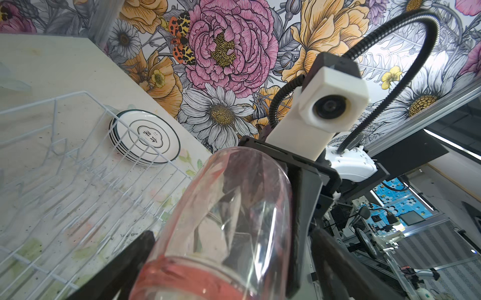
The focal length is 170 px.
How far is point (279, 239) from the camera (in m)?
0.088
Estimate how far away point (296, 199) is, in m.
0.123
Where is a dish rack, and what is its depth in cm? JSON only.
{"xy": [82, 199], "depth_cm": 32.2}
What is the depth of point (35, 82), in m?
0.379
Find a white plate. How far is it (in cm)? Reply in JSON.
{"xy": [152, 128], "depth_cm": 51.6}
